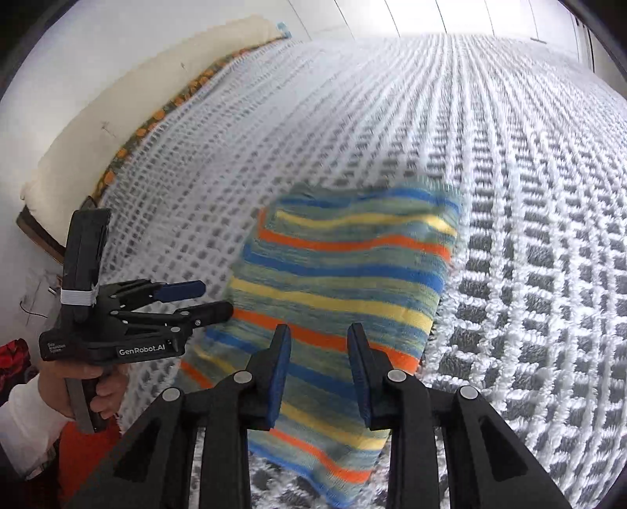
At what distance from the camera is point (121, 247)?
0.425 metres

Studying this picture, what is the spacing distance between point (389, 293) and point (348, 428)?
91mm

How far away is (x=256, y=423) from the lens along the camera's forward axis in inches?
2.59

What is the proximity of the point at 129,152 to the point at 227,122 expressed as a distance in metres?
0.354

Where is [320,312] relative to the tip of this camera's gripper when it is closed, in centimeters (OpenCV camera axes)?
(0.1, -0.5, 4.2)

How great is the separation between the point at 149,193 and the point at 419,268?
604 mm

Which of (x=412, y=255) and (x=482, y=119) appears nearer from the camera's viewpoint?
(x=412, y=255)

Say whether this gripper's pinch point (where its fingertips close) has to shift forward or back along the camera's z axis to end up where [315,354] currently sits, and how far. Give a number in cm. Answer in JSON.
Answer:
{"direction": "forward", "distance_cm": 2.6}

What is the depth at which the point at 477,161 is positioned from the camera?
192mm

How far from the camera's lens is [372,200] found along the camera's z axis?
209mm

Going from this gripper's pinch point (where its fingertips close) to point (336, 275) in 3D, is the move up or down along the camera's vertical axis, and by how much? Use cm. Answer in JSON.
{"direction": "up", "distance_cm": 3.1}

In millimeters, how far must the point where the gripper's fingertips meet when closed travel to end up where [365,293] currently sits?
51

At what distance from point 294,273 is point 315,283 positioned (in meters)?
0.023

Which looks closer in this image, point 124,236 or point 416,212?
point 416,212

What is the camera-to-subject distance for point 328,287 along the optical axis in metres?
0.179

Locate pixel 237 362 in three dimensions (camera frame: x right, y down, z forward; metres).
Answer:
(-0.062, 0.073, 0.170)

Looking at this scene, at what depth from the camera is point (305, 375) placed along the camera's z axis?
0.488 ft

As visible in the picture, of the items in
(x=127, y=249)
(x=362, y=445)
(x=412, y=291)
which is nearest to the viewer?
(x=362, y=445)

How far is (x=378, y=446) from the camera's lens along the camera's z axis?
0.355 ft

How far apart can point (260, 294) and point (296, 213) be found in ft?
0.291

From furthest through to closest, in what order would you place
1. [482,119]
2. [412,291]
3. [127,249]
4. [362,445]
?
[127,249], [482,119], [412,291], [362,445]

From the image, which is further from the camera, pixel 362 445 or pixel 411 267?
pixel 411 267

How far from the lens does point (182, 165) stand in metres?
0.485

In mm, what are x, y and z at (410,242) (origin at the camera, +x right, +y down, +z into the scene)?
(69, -20, 170)

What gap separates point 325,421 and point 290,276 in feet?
0.382

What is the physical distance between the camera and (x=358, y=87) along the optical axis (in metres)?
0.405

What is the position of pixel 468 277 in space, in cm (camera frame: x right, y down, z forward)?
(11.1, 0.7, 15.3)
